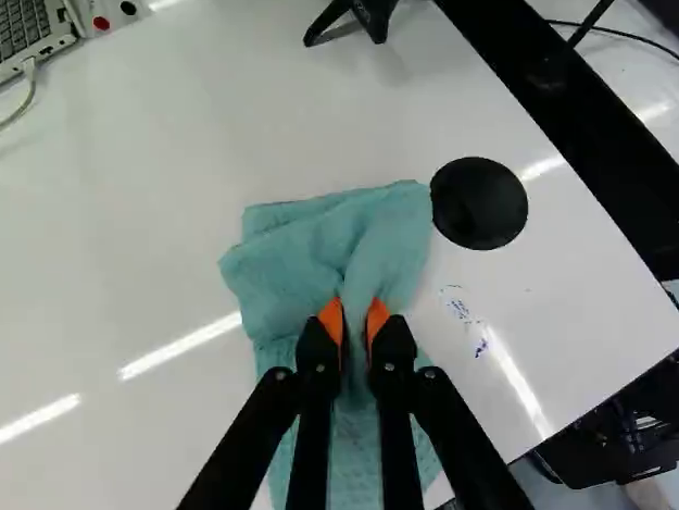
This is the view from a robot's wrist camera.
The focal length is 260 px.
the black disc at [479, 202] distance to camera	225 millimetres
point [335, 216] distance to camera	205 millimetres
point [210, 371] distance to camera	207 millimetres
point [138, 371] distance to camera	211 millimetres
point [225, 114] distance to camera	269 millimetres
